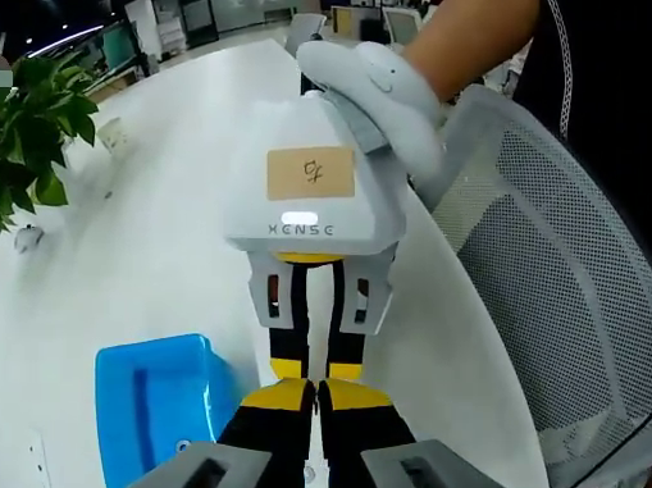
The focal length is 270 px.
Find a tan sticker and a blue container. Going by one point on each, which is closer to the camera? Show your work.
Tan sticker: at (299, 172), depth ≈ 7.6 cm
Blue container: at (168, 393), depth ≈ 20.1 cm
Compare the depths: 7.6 < 20.1
Closer: tan sticker
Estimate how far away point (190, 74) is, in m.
0.816
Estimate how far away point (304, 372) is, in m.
0.163
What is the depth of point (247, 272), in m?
0.274
